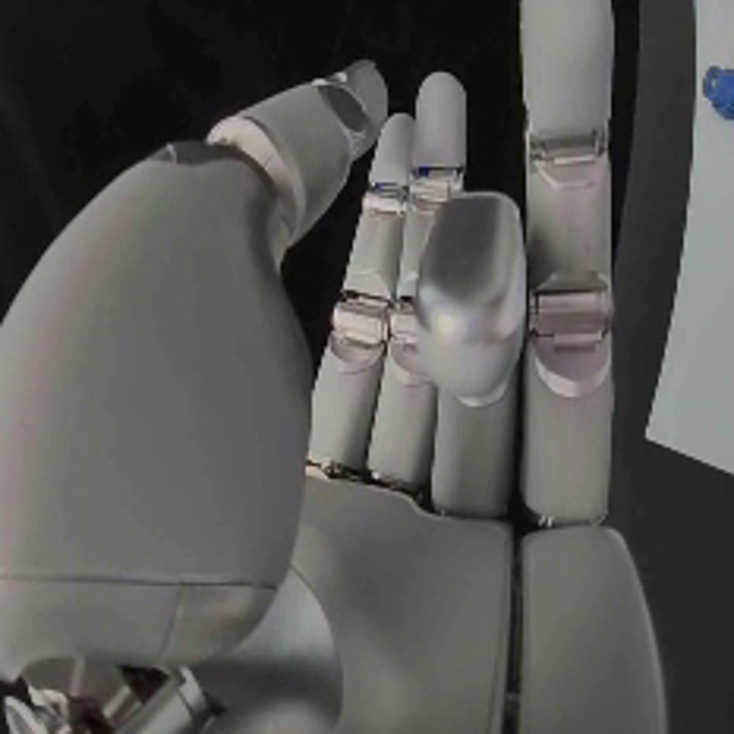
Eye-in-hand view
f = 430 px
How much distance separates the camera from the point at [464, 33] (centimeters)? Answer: 50.1 cm
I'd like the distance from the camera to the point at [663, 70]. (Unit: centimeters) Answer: 28.0 cm
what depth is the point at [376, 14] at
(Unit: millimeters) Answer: 496 mm
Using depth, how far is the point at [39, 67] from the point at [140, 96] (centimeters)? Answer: 24.1 cm
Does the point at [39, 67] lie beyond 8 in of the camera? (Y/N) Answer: Y
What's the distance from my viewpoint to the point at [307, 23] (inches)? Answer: 19.7 in
